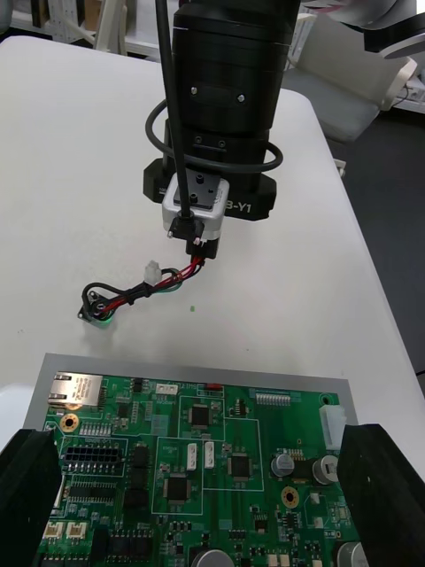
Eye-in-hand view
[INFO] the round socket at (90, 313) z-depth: 38.9 cm.
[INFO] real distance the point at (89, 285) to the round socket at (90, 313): 4.3 cm.
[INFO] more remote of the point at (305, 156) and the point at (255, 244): The point at (305, 156).
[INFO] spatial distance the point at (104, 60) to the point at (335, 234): 64.6 cm.
